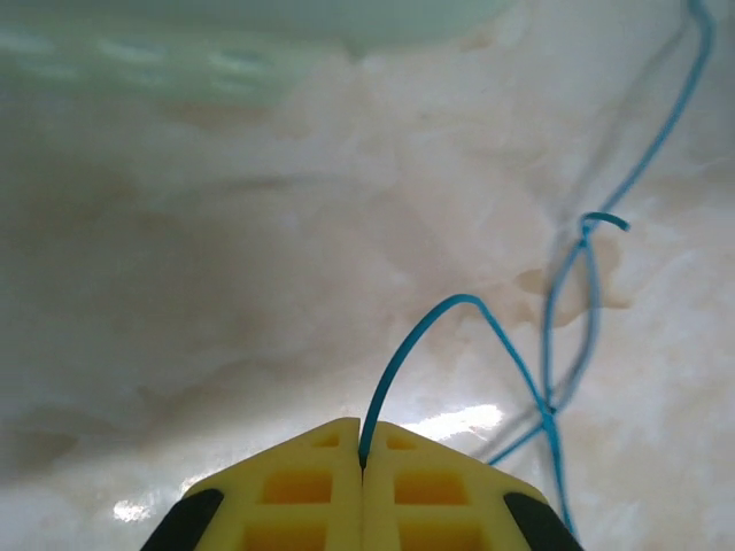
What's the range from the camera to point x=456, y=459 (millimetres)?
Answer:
74 millimetres
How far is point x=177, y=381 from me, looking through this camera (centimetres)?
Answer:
10.8 centimetres
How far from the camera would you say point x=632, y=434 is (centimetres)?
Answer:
15.5 centimetres
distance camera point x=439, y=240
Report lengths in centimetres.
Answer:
12.4 centimetres
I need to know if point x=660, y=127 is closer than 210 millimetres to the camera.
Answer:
Yes
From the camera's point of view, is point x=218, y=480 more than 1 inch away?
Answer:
Yes
